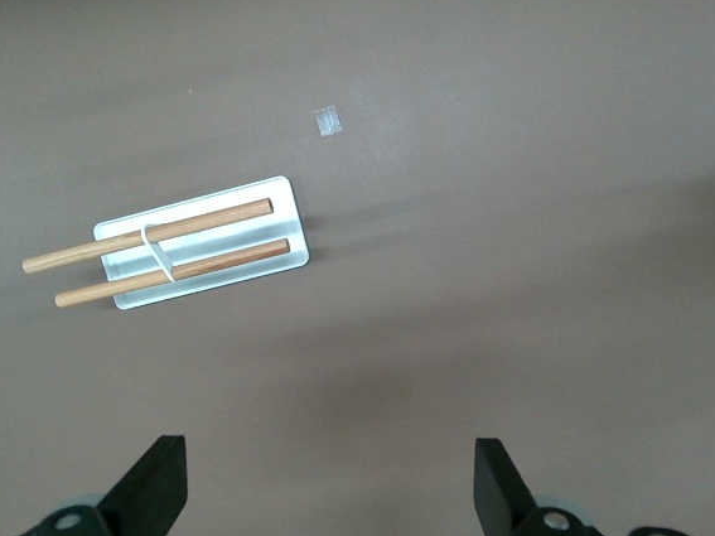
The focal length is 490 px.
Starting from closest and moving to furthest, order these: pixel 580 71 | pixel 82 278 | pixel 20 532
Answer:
pixel 580 71, pixel 82 278, pixel 20 532

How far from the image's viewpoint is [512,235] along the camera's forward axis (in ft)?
1.83

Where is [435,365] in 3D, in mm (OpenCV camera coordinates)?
(93, 115, 581)

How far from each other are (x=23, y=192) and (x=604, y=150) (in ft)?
2.22

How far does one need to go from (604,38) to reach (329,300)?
1.395 feet

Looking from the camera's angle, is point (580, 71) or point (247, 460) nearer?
point (580, 71)

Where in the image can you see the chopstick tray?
(278,198)

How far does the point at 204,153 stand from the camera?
561mm

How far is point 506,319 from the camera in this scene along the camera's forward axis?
0.57m

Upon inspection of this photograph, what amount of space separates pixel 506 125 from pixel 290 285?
307 millimetres

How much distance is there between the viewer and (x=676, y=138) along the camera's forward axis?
1.768 feet

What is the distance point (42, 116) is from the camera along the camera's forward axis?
56.4 cm

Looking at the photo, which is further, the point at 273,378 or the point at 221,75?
the point at 273,378

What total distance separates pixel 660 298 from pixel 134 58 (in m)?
0.67

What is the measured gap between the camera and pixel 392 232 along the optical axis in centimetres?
56.4

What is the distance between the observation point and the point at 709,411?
0.57 m

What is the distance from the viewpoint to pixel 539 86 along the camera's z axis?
53.7 centimetres

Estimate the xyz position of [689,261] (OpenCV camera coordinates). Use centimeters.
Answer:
(38.3, -0.7, 55.4)
